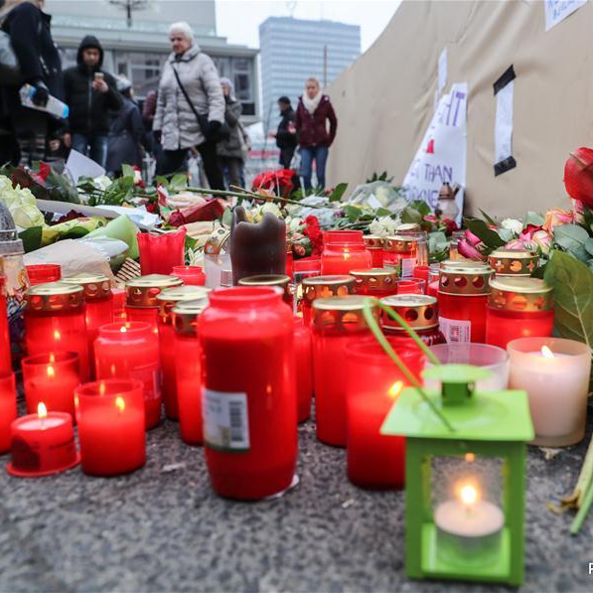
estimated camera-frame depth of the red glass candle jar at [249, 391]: 0.55m.
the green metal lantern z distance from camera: 0.56m.
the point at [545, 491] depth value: 0.58m.
